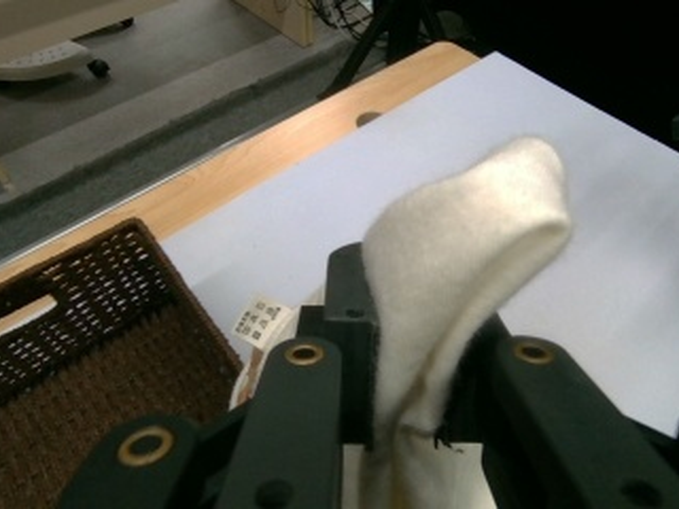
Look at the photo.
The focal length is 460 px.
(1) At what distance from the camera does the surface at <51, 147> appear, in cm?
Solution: 146.3 centimetres.
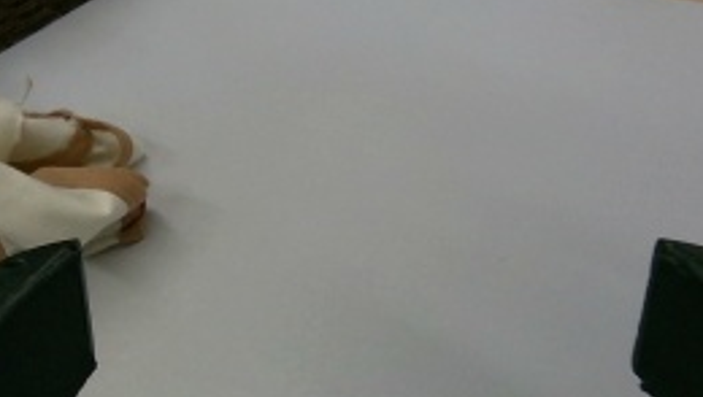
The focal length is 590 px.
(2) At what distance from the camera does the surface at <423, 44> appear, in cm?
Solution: 35.9 centimetres.
